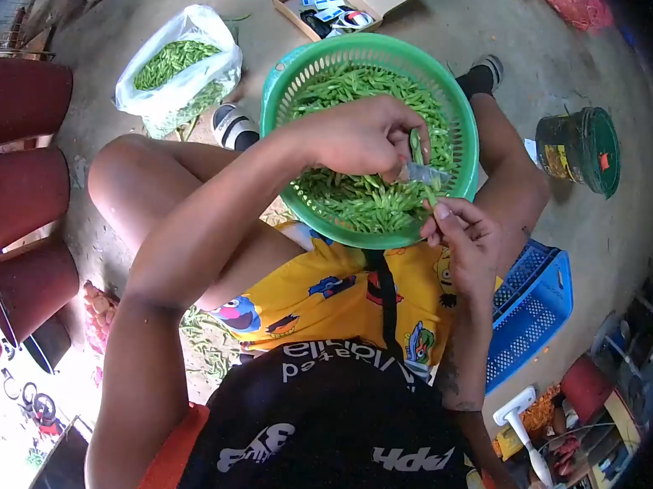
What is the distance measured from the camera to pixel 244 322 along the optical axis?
0.339 metres

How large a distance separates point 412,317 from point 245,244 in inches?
10.49

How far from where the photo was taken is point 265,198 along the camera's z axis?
22.6cm

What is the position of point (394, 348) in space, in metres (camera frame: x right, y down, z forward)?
(0.099, 0.147, 0.335)

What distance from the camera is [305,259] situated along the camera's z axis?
1.278 ft

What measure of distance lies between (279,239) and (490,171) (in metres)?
0.443

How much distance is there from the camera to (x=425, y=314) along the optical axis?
0.368 metres

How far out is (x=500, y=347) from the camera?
766mm

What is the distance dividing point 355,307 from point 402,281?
0.104 meters

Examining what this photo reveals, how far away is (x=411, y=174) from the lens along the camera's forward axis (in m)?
0.261

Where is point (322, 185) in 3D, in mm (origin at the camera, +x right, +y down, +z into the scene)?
(-5, -89, 383)

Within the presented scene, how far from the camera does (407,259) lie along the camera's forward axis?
0.431m

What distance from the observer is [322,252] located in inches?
16.82

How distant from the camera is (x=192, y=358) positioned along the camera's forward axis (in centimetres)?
96.4

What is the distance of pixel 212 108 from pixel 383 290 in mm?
695

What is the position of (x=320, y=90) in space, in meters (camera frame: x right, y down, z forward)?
(-0.004, -0.244, 0.353)

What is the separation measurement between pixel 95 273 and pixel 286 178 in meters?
1.172
